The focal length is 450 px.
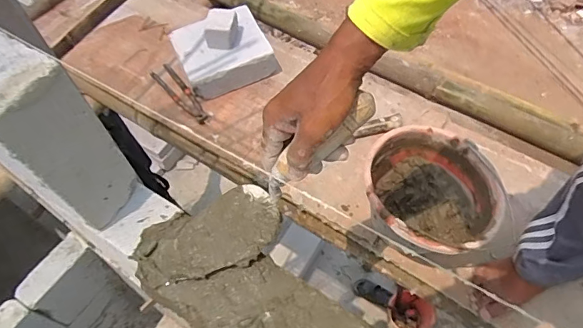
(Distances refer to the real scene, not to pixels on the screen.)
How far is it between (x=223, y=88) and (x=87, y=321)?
83.7 cm

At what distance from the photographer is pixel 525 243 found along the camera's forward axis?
2.700ft

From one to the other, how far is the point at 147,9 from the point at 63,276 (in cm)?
78.1

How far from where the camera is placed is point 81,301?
4.173 feet

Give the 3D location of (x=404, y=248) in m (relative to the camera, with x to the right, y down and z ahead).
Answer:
(0.224, 0.169, 0.890)

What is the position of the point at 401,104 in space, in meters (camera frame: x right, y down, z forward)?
(0.270, -0.147, 1.098)

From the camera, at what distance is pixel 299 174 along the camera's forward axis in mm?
407

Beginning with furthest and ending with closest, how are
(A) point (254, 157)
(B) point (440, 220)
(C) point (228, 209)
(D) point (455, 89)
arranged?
(D) point (455, 89)
(A) point (254, 157)
(B) point (440, 220)
(C) point (228, 209)

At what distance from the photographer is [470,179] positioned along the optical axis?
0.853 m

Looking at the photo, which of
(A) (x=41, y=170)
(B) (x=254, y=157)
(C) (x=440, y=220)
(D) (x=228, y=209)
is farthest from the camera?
(B) (x=254, y=157)

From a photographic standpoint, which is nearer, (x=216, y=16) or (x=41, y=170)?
(x=41, y=170)

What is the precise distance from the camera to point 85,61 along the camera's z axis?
4.093ft

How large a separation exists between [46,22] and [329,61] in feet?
4.132

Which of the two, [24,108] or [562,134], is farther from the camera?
[562,134]

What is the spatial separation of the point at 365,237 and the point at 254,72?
0.481m

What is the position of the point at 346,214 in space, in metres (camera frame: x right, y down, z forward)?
(0.116, 0.106, 0.938)

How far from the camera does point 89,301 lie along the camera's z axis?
1.300 meters

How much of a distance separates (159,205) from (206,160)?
0.576 meters

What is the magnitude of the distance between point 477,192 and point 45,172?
0.719 metres

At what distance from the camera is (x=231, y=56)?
1.075 meters

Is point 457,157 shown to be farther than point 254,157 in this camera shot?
No

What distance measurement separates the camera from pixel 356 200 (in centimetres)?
95.0

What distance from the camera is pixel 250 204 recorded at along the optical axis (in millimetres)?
473
